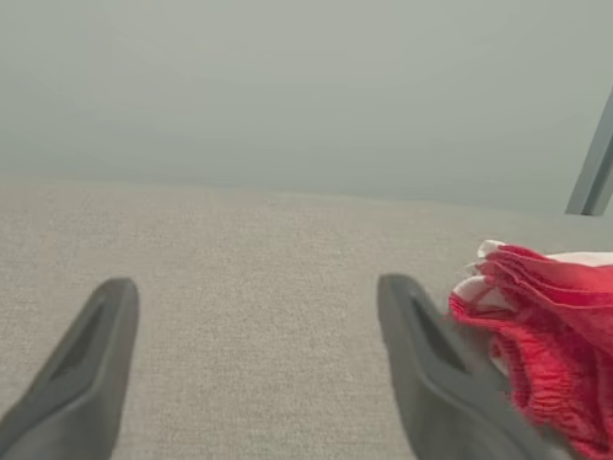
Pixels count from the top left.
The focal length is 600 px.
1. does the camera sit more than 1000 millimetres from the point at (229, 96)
No.
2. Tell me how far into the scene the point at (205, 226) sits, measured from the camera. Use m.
0.421 metres, roughly.
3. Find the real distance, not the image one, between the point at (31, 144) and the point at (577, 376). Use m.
Approximately 0.682 metres.
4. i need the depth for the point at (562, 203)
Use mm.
Looks like 895 millimetres.
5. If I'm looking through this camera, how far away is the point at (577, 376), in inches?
Its depth is about 10.4 inches.
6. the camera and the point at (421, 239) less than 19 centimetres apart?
No.
